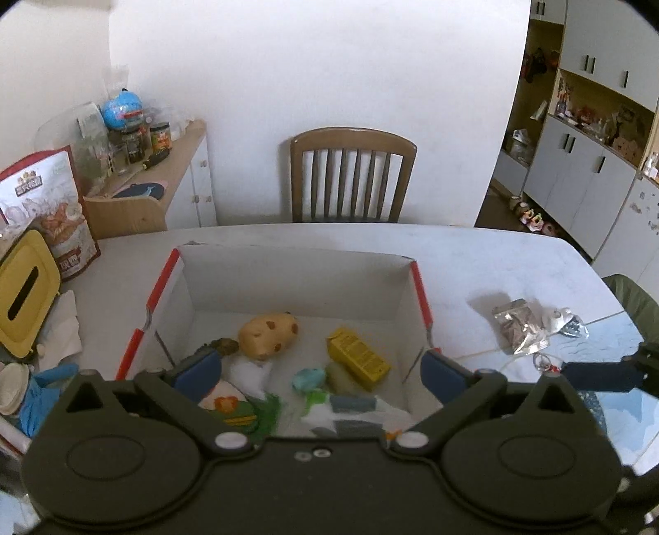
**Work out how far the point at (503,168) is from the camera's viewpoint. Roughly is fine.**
~2456 millimetres

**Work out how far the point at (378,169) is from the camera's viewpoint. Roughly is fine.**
~1088 millimetres

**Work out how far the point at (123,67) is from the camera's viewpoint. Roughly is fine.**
~683 millimetres

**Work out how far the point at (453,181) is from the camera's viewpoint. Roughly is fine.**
~1273 millimetres

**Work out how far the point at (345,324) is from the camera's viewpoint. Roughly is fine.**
~399 millimetres

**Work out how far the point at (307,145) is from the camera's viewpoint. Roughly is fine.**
~939 millimetres

